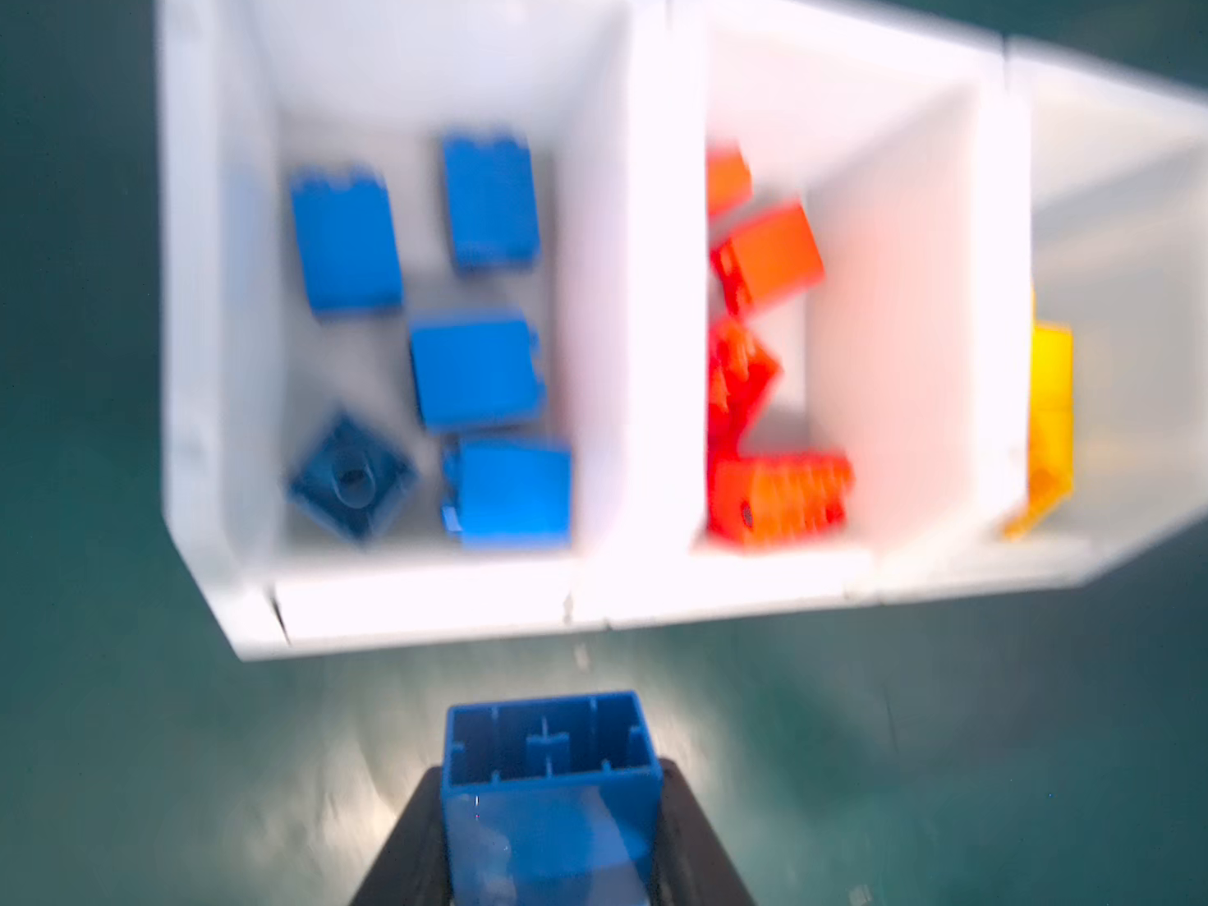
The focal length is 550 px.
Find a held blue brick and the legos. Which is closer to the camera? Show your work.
Held blue brick: at (551, 770), depth: about 8.6 cm
Legos: at (346, 236), depth: about 18.7 cm
Compare the depths: 8.6 < 18.7
Answer: held blue brick
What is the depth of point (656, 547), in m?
0.160
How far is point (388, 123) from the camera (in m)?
0.202
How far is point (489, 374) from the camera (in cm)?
18.7
